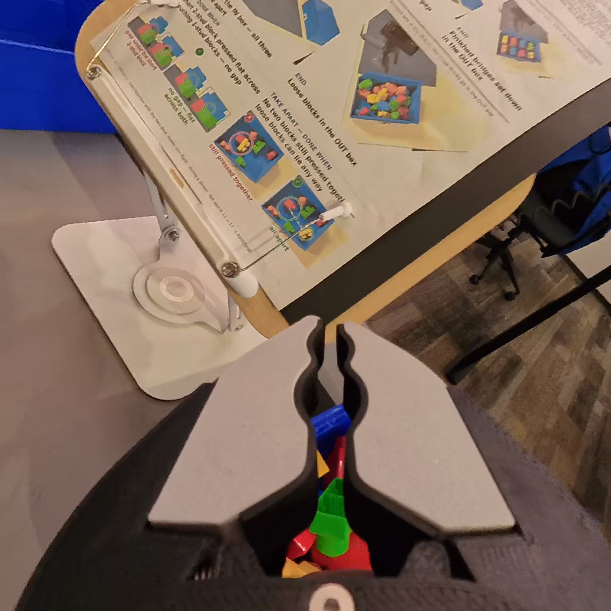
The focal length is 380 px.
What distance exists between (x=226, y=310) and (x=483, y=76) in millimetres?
329

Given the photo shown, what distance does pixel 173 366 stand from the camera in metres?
0.387

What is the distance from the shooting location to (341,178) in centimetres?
28.0

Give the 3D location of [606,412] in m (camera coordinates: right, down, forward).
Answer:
(2.115, 0.755, 2.416)

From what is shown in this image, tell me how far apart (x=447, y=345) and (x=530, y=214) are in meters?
1.032

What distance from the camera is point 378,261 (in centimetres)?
26.3

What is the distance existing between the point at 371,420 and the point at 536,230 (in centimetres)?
265.0

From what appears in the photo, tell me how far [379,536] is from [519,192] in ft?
0.865

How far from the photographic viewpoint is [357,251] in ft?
0.876

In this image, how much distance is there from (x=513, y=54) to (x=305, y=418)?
32.5 centimetres

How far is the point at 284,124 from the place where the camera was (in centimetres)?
29.7

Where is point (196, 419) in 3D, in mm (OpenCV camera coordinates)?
(-24, 26, 85)

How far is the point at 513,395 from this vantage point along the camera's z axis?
2.000 meters

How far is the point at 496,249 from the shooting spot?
2.601m

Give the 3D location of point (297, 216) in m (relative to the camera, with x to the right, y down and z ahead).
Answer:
(-0.003, -0.062, 0.281)

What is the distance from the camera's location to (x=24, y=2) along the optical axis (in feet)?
1.835

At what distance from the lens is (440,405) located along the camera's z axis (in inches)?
3.37
